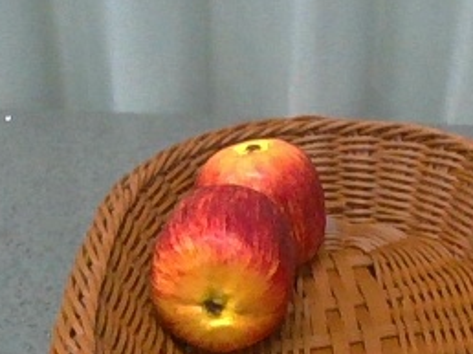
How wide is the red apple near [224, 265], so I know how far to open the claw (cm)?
6.3 cm.
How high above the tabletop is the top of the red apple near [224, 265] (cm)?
8.0 cm.
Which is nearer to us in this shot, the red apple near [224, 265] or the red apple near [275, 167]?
The red apple near [224, 265].
